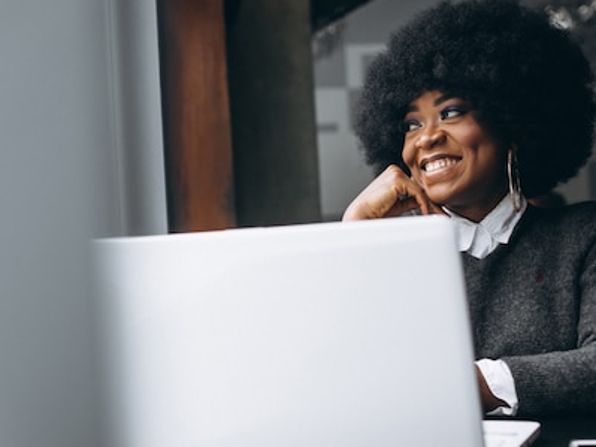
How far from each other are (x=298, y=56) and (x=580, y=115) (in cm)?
140

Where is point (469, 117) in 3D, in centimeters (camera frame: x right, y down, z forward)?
(34, -21, 154)

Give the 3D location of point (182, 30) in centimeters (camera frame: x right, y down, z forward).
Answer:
(-33, -54, 219)

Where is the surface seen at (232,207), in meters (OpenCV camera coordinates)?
(-0.20, -0.05, 2.33)

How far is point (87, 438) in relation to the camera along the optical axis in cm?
42

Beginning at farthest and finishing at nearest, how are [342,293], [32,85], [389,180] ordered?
1. [389,180]
2. [342,293]
3. [32,85]

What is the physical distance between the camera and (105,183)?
15.9 inches

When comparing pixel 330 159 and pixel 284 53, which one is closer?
pixel 284 53

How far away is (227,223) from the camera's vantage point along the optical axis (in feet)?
7.59

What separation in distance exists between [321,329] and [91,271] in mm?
325

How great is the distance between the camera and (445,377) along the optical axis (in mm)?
673

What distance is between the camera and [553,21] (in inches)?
68.1

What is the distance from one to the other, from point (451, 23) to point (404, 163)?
32 cm

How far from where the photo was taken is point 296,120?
9.41ft

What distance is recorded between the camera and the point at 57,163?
40 cm

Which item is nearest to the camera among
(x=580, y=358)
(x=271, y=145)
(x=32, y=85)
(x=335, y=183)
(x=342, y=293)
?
(x=32, y=85)

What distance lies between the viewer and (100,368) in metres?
0.42

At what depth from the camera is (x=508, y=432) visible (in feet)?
2.93

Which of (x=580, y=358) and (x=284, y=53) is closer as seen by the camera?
(x=580, y=358)

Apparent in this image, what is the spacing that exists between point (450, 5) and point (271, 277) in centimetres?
119

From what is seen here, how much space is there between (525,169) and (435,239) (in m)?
1.08

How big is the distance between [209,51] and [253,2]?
720 millimetres

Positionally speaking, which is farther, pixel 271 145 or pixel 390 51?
pixel 271 145
